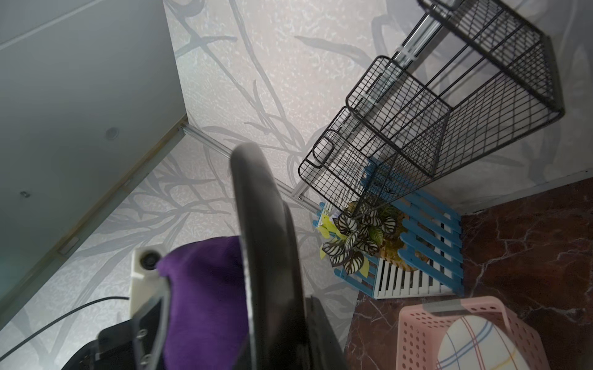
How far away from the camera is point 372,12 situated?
36.2 centimetres

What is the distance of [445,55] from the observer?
34.2 cm

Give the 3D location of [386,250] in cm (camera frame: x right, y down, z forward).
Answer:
(27.0, 16.6, 57.8)

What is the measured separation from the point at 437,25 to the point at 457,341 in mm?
507

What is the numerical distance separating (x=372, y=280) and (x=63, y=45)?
207.2cm

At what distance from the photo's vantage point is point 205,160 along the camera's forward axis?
0.904 meters

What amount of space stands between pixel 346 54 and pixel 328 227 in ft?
1.373

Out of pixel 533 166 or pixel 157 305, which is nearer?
pixel 157 305

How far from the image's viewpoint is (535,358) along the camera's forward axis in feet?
0.955

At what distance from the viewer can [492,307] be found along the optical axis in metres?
0.337

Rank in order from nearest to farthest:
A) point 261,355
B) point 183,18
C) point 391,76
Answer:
point 261,355 → point 391,76 → point 183,18

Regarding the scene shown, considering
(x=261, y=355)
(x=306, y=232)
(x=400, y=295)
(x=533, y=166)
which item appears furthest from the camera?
(x=306, y=232)

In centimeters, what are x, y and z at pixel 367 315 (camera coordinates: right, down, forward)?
(25.8, 40.1, 68.9)

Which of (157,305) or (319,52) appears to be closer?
(157,305)

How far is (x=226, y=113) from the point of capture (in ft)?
2.433

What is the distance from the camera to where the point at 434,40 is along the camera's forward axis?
0.335m

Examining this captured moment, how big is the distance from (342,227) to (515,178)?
38.8 cm

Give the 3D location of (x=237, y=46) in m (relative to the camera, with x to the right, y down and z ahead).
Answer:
(-0.133, -0.331, 0.526)

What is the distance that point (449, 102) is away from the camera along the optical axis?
39.1cm

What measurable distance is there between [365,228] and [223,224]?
563mm

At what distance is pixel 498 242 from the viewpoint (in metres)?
0.441

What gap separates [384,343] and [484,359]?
0.306m

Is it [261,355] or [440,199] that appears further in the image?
[440,199]
